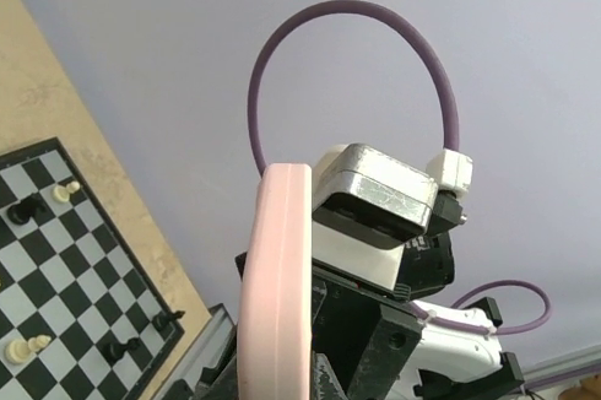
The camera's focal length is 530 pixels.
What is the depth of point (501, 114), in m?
0.728
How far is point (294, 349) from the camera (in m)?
0.084
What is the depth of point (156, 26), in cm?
75.6
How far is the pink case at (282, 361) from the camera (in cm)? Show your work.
Physical size ≈ 1.1 cm
Edges: (238, 361), (309, 361)
Size in pixels = 309 − 238 = 71 px
Distance from the camera = focal length × physical size / size in pixels = 530 × 1.1 / 71 = 8.2 cm
